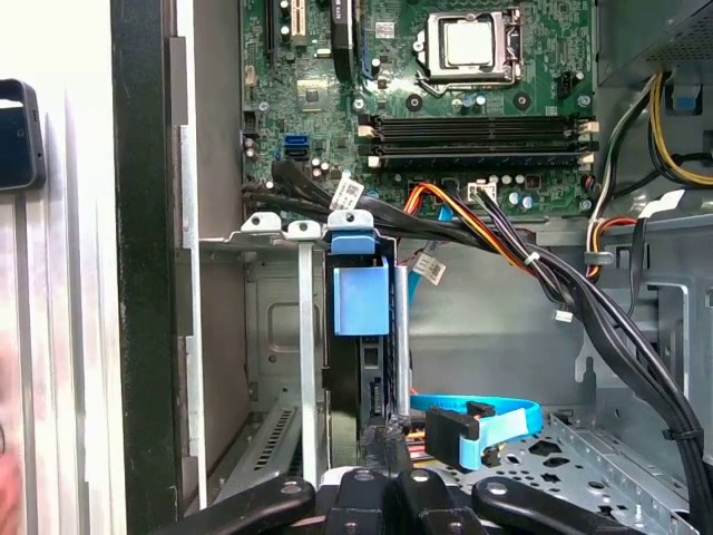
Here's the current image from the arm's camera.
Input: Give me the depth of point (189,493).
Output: I'd say 6.3 in.
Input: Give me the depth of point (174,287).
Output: I'd say 6.1 in.
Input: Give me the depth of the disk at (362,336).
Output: I'd say 6.8 in.
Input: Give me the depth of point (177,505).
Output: I'd say 6.1 in.
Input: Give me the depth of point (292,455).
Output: I'd say 9.2 in.
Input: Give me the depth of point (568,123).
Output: I'd say 11.7 in.
